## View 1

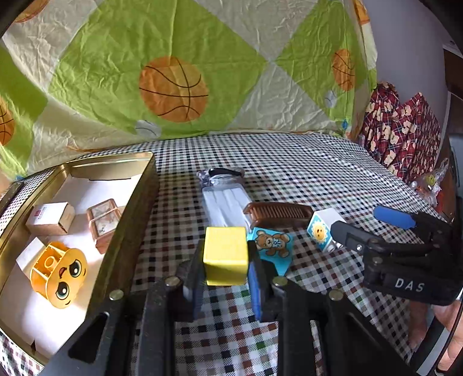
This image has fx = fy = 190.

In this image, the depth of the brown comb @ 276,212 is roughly 19 cm.
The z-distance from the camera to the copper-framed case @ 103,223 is 16 cm.
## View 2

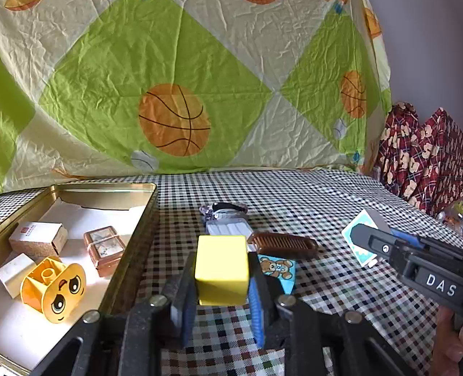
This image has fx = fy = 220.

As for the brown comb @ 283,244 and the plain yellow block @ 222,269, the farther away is the brown comb.
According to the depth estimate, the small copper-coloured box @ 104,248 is 20 cm from the camera.
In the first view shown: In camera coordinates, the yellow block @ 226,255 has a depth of 10 cm.
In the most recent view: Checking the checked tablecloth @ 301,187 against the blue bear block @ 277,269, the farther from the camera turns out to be the checked tablecloth.
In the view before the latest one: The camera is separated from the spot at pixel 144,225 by 19 cm.
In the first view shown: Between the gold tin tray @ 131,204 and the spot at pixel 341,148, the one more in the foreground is the gold tin tray @ 131,204.
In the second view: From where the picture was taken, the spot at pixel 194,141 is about 47 cm away.
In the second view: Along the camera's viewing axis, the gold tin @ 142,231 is 21 cm out.
